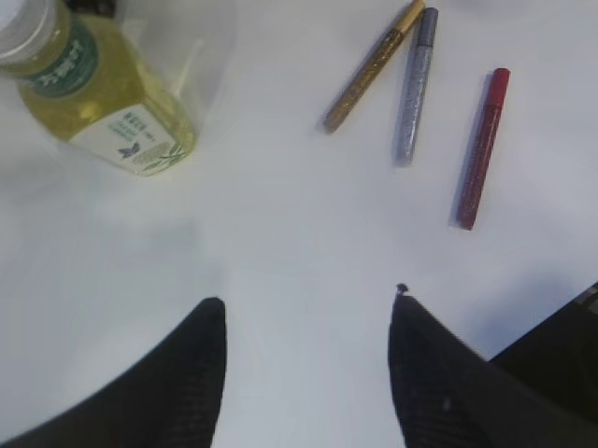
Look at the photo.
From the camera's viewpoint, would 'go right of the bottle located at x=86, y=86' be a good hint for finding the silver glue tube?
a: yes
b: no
a
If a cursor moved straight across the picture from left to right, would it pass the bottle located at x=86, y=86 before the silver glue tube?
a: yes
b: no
a
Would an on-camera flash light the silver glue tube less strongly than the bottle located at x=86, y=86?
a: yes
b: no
a
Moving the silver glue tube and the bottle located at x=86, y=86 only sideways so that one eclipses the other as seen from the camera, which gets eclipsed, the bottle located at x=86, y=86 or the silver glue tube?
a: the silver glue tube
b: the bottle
a
